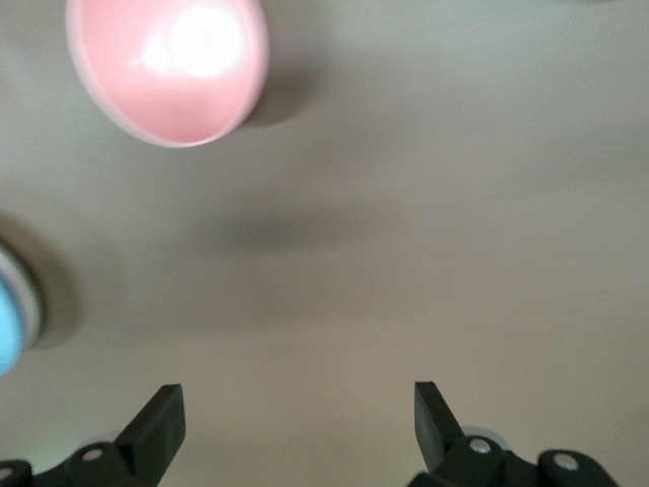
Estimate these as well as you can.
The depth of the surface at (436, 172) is 33.6cm.
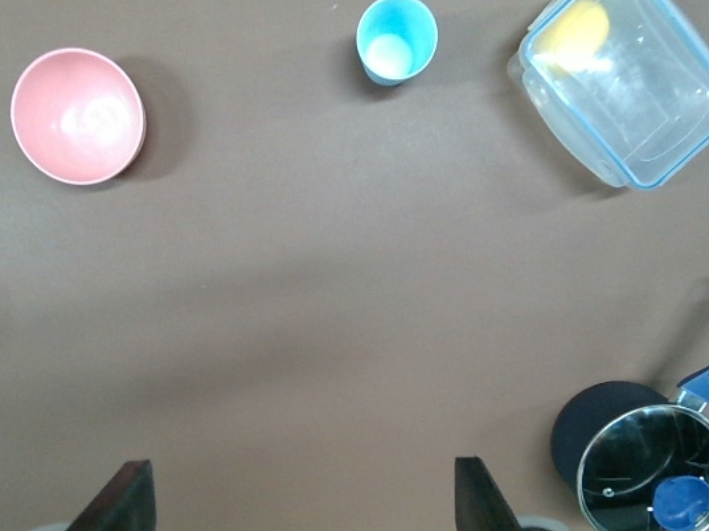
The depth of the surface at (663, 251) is 60.3cm.
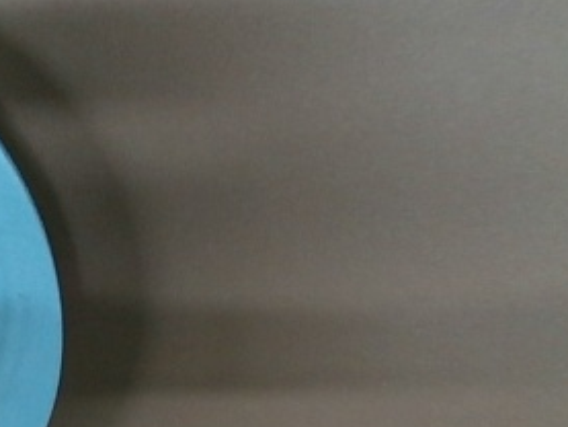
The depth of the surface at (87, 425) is 25.5cm.
